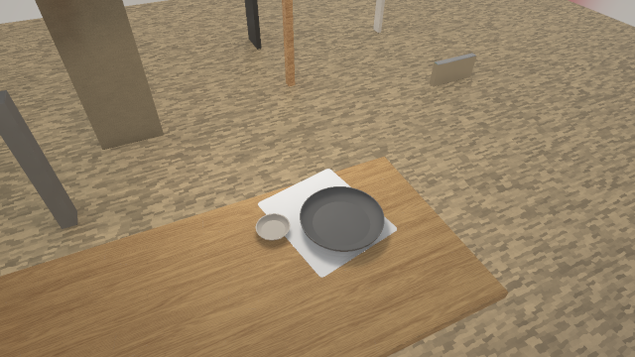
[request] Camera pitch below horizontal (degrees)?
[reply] 43
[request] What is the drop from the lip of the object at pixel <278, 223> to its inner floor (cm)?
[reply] 1.3
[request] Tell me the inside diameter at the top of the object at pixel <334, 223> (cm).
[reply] 22.7
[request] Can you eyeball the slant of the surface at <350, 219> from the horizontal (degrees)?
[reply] 0
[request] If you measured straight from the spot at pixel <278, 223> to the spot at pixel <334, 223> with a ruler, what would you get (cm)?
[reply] 15.7
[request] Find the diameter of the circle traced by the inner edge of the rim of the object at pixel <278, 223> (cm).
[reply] 8.7
